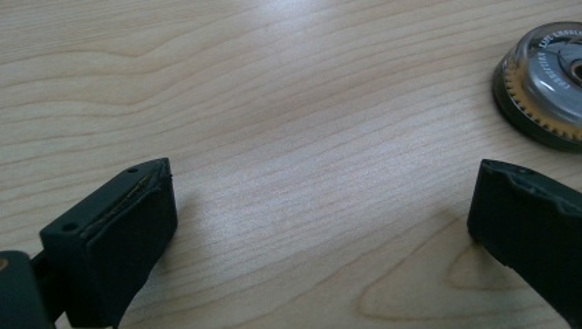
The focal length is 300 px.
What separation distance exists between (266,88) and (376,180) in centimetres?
5.5

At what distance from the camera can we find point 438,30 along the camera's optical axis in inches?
5.12

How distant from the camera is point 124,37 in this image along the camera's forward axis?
13.0 cm

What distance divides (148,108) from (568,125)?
148 mm

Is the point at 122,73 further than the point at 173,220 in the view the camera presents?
Yes

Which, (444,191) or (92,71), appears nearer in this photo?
(444,191)

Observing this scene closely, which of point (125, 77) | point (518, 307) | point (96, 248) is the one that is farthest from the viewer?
point (125, 77)

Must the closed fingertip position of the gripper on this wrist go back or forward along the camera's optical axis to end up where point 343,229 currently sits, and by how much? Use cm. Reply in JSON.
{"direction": "back", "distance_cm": 1.7}

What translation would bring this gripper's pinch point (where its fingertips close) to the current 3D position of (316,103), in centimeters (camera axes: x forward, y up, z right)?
(0.3, 2.5, 0.0)

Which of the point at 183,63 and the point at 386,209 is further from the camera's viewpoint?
the point at 183,63

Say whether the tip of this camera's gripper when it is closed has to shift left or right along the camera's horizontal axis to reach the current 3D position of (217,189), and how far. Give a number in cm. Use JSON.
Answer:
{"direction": "left", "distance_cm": 3.5}

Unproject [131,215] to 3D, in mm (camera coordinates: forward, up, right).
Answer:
(65, -11, -35)

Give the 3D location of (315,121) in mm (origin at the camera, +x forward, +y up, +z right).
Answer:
(111, 16, 9)

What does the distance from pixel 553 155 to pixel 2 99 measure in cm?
20.8

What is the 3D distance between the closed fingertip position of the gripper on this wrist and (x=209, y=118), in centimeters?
4.5

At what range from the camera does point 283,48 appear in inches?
4.97

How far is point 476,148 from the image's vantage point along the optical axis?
0.348 ft

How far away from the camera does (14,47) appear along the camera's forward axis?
12.8 centimetres

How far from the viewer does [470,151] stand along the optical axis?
4.15 inches

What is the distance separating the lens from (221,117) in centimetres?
11.2

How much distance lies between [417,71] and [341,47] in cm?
3.3

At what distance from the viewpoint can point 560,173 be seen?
0.333 feet

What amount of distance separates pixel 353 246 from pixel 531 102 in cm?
8.0

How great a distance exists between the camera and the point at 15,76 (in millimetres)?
121

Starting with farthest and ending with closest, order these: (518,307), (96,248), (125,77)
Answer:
(125,77) → (518,307) → (96,248)

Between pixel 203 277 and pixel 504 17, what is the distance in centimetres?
16.4

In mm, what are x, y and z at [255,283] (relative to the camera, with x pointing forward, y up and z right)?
(88, -35, -10)
